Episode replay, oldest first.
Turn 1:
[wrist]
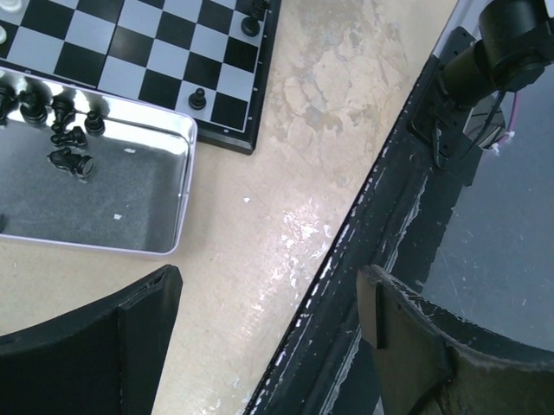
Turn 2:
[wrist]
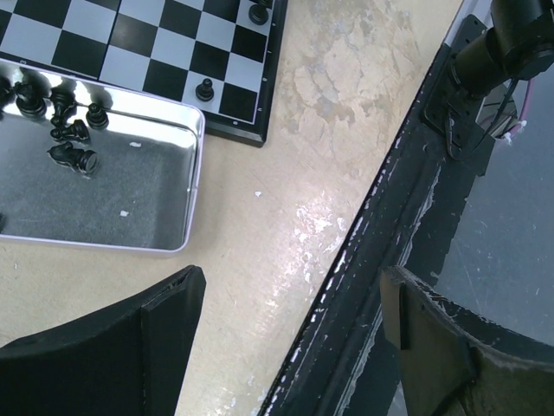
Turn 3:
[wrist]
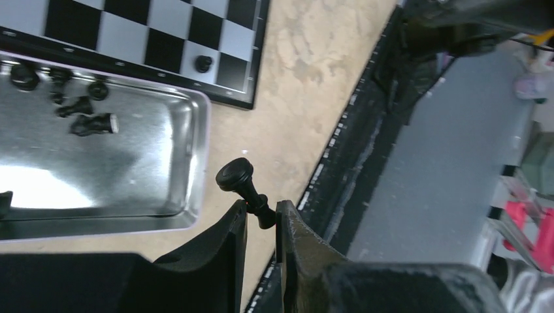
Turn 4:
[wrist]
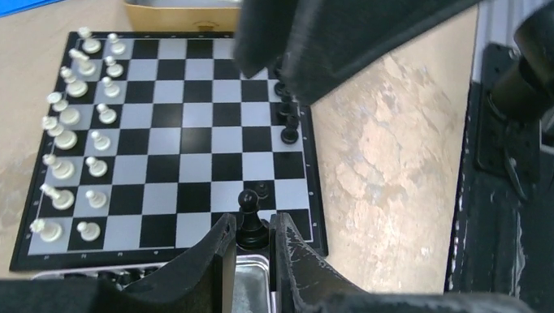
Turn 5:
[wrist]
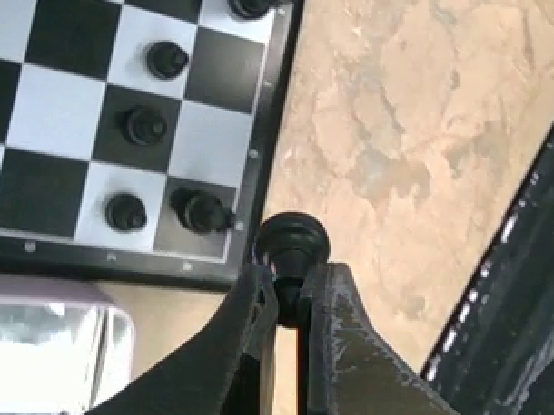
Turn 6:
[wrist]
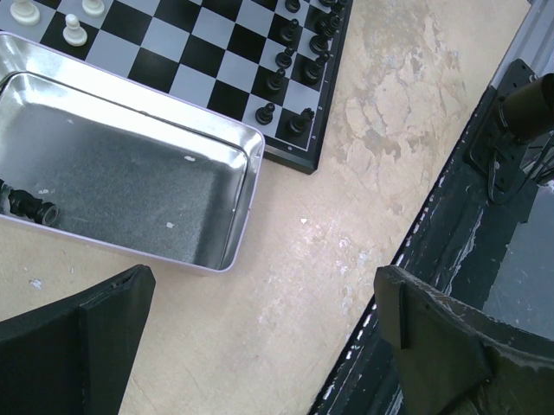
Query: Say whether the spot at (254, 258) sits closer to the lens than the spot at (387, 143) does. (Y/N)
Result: Y
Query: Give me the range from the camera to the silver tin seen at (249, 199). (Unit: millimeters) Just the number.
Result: 289
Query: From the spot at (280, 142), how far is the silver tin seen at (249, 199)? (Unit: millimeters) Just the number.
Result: 71
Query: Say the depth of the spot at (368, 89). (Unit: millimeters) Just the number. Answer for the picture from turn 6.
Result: 403
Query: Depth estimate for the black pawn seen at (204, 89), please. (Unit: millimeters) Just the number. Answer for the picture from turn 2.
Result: 322
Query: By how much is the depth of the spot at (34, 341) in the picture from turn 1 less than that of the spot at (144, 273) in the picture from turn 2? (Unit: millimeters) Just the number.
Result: 232
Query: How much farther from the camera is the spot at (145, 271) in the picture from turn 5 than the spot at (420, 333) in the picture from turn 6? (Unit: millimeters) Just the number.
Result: 221
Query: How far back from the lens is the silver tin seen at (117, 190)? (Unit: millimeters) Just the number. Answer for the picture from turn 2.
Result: 310
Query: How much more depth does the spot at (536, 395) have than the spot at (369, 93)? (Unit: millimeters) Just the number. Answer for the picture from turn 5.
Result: 59
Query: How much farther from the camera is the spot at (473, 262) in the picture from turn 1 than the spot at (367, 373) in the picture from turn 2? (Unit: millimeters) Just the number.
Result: 90
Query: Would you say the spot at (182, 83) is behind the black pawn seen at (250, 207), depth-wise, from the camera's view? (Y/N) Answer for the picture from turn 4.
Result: Y
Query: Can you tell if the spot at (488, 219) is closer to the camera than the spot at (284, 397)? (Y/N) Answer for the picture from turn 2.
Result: N
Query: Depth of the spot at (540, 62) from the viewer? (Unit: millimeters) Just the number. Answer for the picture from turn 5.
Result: 425
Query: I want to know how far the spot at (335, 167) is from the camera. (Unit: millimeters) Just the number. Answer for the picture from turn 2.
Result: 382
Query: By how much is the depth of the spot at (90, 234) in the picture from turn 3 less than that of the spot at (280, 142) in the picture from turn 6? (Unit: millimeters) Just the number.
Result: 139
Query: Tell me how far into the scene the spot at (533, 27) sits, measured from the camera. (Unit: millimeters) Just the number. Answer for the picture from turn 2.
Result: 330
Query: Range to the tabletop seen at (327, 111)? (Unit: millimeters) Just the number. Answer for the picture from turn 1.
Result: 410
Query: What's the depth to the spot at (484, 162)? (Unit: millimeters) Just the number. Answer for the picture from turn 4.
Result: 387
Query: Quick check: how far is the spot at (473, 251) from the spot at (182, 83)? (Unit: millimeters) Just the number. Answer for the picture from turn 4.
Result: 357
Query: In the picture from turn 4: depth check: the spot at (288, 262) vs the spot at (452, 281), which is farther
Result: spot at (452, 281)
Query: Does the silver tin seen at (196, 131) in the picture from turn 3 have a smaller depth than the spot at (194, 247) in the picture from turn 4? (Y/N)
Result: N
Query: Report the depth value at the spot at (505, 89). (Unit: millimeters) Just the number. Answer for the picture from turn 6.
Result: 474
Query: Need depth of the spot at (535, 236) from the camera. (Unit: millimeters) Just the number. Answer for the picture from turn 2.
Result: 446
